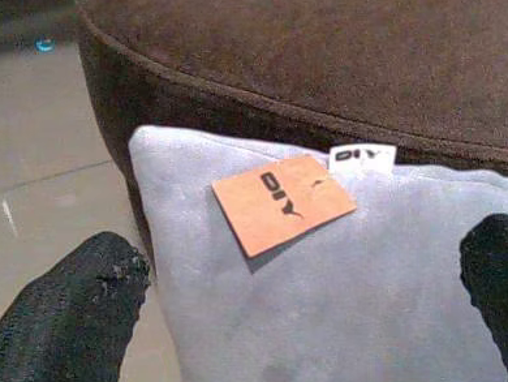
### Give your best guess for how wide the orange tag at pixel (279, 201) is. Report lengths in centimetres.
5.0 centimetres

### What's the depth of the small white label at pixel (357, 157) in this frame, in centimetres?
24.7 centimetres

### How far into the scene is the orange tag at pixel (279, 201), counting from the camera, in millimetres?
237 millimetres

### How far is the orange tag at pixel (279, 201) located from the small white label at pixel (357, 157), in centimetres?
4.3 centimetres

